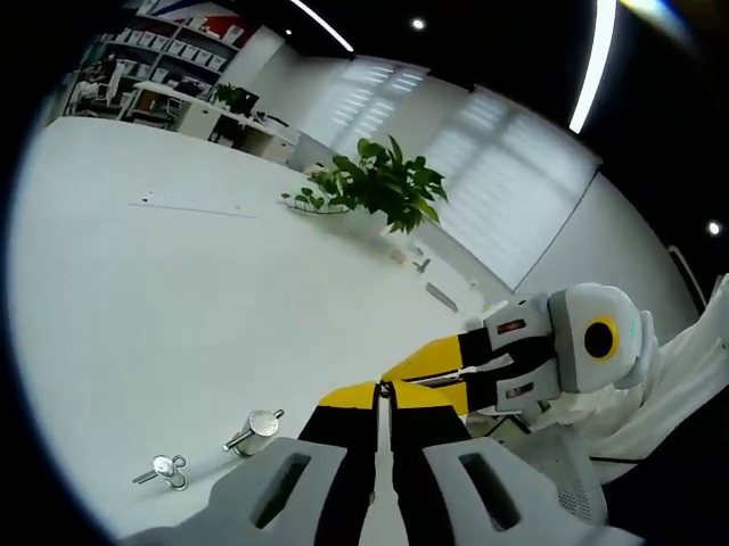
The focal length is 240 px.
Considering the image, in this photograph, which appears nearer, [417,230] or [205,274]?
[205,274]

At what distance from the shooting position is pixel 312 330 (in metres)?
0.315

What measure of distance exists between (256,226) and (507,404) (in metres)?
0.491

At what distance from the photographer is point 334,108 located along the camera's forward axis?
2.908 meters

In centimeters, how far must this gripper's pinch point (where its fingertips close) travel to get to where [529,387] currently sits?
9.9

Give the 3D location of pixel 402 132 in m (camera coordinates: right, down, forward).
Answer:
(0.280, -1.703, 2.446)

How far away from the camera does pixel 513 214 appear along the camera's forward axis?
197.6 cm

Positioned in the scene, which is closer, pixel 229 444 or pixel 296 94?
pixel 229 444

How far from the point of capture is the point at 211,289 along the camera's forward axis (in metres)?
0.243

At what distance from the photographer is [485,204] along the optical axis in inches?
82.08

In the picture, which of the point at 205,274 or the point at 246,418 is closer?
the point at 246,418

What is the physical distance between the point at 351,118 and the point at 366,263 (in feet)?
9.913

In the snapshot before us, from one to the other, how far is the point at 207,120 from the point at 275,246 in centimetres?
251.1

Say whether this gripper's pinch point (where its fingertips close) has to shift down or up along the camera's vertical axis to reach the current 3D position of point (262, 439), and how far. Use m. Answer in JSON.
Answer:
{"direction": "down", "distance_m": 0.047}

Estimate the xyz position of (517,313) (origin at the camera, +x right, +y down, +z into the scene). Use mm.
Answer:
(93, 24, 141)

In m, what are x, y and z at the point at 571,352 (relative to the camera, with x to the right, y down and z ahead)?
(0.127, 0.050, 0.116)

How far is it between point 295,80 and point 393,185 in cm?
484.0

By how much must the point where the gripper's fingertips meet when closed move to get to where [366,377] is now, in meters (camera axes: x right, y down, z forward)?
(-0.020, 0.076, 0.190)

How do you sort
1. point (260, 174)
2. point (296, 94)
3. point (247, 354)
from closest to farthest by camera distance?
point (247, 354) → point (260, 174) → point (296, 94)

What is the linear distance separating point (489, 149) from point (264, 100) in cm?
450.8

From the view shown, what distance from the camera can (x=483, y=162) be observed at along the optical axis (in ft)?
6.775

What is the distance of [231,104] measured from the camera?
2031 millimetres

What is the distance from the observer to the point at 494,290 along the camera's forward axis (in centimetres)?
208.7

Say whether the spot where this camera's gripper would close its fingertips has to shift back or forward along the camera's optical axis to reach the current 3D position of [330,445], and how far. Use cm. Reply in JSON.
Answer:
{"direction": "back", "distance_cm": 5.6}

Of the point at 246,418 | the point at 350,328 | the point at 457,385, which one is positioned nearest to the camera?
the point at 457,385

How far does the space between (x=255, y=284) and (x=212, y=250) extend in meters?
0.090

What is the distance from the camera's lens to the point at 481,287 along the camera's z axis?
2.143 metres
